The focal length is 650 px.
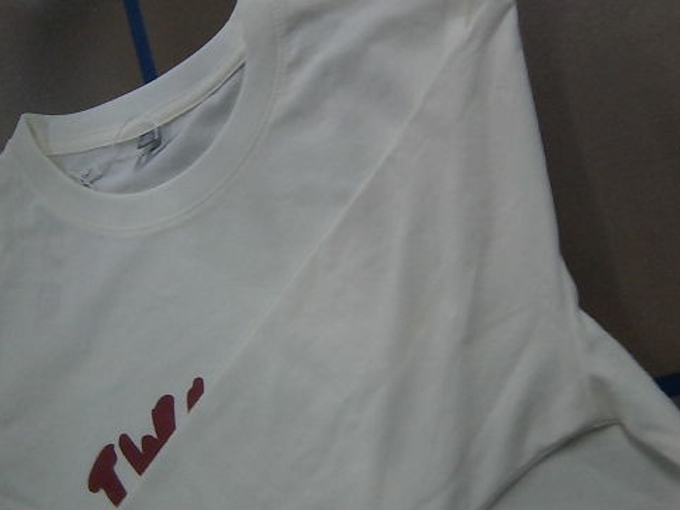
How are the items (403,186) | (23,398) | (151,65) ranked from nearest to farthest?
(403,186)
(151,65)
(23,398)

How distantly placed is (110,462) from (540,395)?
0.26 m

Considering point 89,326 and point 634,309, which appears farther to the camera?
point 89,326

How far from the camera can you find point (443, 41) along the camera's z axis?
0.33 meters

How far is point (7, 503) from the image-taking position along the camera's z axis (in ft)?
1.42

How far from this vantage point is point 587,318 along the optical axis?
0.29 meters

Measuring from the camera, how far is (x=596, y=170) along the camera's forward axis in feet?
0.98

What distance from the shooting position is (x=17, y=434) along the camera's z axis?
0.43 metres

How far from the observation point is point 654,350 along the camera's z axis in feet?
0.94

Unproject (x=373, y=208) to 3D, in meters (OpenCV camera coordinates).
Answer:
(0.017, -0.024, 0.339)

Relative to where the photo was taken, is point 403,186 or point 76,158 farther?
point 76,158

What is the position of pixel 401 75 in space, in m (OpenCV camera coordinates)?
(0.032, -0.094, 0.336)

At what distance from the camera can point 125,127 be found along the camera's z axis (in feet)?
1.32

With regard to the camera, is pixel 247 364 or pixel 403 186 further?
pixel 247 364

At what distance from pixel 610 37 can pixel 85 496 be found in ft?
1.29

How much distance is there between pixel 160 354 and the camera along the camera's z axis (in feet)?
1.28

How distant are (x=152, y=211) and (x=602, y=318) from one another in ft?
0.85

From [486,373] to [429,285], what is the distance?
51mm

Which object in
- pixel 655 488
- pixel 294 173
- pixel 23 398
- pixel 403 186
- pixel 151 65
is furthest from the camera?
pixel 23 398

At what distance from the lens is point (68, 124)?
0.42 meters

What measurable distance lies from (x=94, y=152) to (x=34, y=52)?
0.09 metres

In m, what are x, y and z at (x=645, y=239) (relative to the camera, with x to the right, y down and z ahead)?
(0.139, -0.007, 0.289)

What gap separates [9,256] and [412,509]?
304 millimetres
